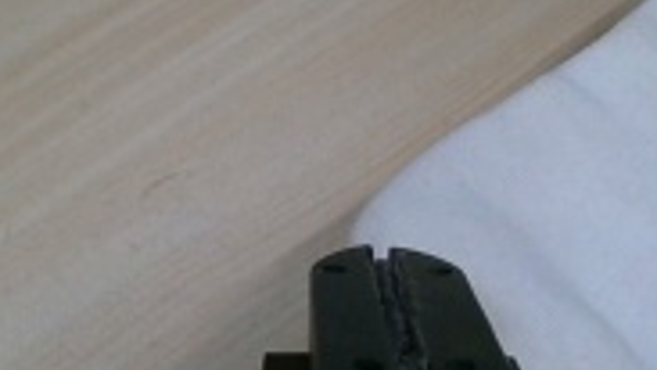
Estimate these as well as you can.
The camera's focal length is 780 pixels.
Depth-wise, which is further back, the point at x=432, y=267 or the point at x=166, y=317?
the point at x=166, y=317
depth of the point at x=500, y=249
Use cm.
16.5 centimeters
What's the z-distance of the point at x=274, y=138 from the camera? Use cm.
17.6 centimeters
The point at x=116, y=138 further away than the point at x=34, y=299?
yep
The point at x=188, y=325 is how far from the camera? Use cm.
14.9 centimeters
